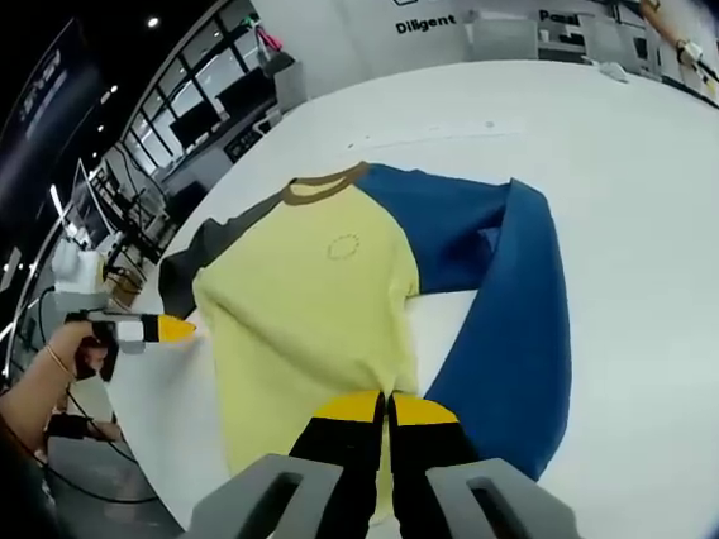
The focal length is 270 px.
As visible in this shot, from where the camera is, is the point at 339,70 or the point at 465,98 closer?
the point at 465,98

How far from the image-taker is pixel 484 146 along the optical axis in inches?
11.20

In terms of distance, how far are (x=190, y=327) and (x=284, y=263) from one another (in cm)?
12.9

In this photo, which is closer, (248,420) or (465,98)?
(248,420)

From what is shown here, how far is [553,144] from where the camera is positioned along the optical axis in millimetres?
240

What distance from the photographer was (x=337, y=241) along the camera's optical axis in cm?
26.6

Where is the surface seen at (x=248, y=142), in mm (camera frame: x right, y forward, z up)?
(-962, 1955, 1077)

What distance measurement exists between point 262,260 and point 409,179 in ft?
0.624

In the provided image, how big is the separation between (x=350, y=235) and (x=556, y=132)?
31.2 cm

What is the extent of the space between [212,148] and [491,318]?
2.279 m

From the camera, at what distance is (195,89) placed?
2.874m

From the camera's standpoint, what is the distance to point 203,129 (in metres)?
2.212

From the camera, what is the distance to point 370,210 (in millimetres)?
274

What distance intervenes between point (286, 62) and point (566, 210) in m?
2.631

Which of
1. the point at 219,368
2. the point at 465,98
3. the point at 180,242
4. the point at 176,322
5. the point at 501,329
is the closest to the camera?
the point at 501,329

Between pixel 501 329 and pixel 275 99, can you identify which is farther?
pixel 275 99

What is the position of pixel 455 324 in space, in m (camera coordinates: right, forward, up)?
(0.064, 0.170, -0.038)

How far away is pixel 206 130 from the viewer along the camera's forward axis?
7.406 feet

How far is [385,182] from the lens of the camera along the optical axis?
0.297 m

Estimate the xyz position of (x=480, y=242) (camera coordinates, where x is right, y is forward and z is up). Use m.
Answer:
(0.086, 0.176, 0.020)

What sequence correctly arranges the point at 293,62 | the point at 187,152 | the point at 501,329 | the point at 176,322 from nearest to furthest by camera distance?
the point at 501,329, the point at 176,322, the point at 293,62, the point at 187,152

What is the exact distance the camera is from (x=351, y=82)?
7.009 ft

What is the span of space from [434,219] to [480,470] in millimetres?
205
